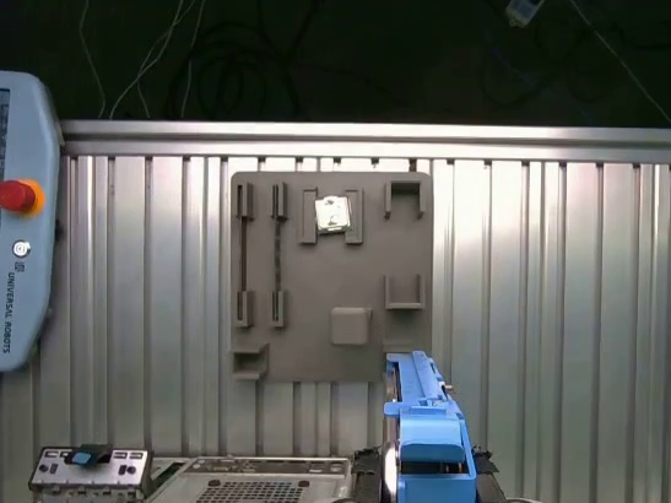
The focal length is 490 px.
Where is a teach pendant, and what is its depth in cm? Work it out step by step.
Pixel: (20, 223)
Endpoints: (31, 75), (31, 355)
Apparent span = 355 - 75 = 280 px
Real span ≈ 27.5 cm
Depth = focal length × real span / apparent span = 490 × 27.5 / 280 = 48.1 cm
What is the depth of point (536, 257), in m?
0.512
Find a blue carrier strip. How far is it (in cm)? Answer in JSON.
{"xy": [431, 454], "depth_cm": 13.1}
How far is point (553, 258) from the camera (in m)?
0.512
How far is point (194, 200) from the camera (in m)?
0.507
